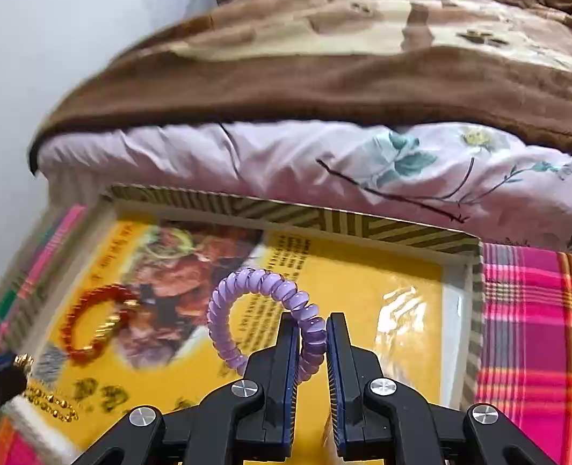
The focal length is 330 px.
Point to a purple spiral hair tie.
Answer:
(246, 305)

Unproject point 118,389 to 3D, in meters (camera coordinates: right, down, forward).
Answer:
(-0.117, 0.106, 0.187)

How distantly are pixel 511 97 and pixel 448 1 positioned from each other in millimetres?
888

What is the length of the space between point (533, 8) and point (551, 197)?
1.349 m

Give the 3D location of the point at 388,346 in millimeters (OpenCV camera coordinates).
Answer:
(59, 66, 177)

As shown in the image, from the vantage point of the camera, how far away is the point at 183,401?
0.579ft

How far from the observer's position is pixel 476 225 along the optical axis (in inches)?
13.47

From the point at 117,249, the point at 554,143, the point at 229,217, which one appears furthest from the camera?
the point at 554,143

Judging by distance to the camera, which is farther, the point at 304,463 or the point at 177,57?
the point at 177,57

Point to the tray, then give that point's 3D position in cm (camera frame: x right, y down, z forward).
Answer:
(311,219), at (1.7, -0.9, 22.3)

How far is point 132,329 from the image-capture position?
217 millimetres

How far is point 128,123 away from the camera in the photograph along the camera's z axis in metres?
0.522

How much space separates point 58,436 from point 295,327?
0.726 ft

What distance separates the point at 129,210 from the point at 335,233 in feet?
0.678

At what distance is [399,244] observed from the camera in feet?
0.676

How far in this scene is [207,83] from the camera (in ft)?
1.861

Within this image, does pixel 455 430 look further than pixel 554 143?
No

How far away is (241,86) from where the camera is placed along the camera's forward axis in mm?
532

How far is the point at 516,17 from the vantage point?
768 mm
